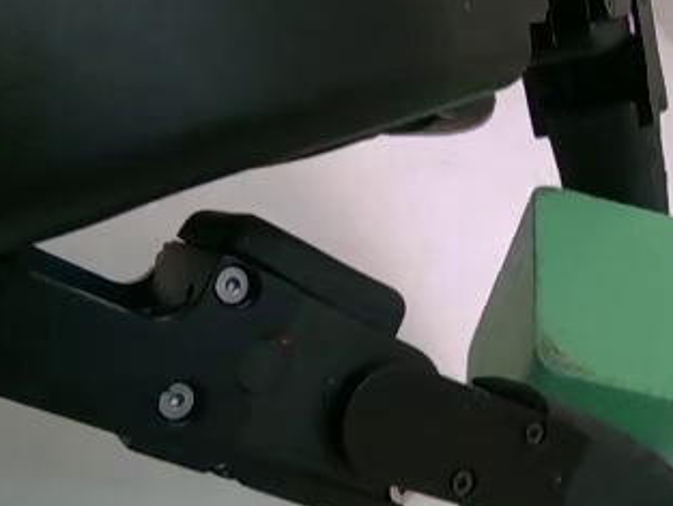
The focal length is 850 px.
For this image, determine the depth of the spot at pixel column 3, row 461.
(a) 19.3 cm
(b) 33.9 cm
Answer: a
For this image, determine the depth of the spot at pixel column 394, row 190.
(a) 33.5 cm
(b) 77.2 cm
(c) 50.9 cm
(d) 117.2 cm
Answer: a
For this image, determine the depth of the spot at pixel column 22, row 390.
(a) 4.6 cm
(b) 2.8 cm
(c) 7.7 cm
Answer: c
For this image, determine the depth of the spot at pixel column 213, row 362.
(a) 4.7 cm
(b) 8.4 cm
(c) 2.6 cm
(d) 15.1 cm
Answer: b
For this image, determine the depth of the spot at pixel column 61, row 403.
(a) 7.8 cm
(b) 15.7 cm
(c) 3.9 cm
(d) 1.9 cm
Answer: a
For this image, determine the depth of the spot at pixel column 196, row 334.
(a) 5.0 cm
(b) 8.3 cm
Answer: b
